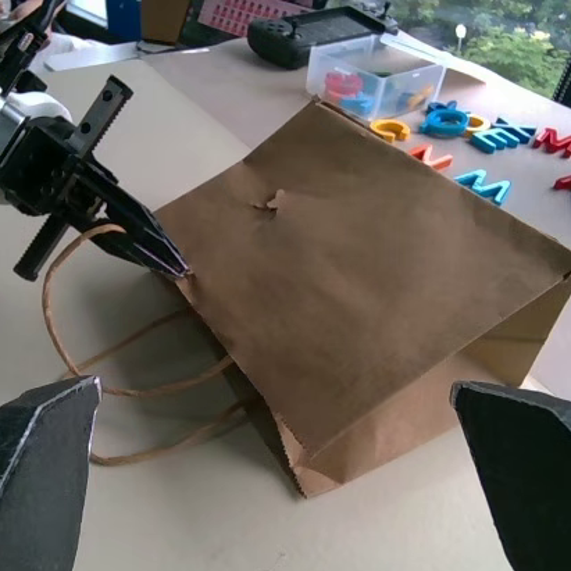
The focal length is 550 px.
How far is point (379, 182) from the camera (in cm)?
30.4
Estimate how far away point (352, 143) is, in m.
0.33
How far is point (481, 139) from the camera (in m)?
0.57
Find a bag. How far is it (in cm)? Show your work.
Pixel: (357, 281)
Opposite edges: (234, 359), (483, 200)
Size in the image = √((483 − 234)² + (359 − 200)²) = 295 px
True size ≈ 15.0 cm
Distance = focal length × true size / size in the image = 550 × 15.0 / 295 = 28.0 cm
